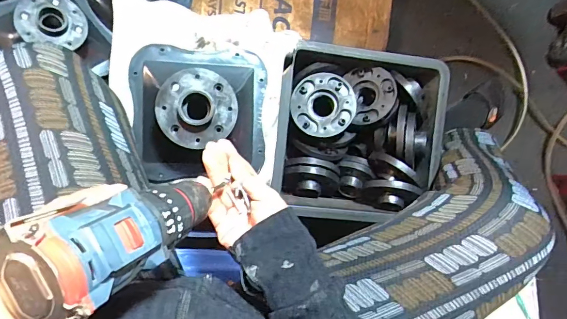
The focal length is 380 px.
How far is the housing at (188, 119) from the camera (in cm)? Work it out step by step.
Endpoints: (128, 83), (267, 83)
Real size: about 18.2 cm
Apparent size = 267 - 128 = 139 px
Depth = focal length * real size / apparent size = 380 * 18.2 / 139 = 49.8 cm
